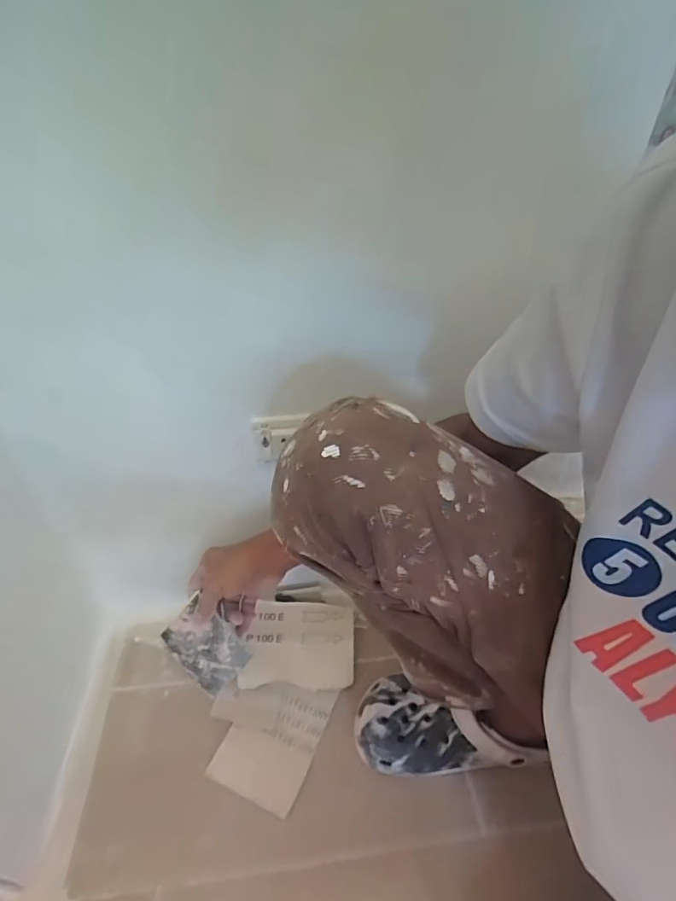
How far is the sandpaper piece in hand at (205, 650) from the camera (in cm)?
57.0
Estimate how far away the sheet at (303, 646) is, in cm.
65.0
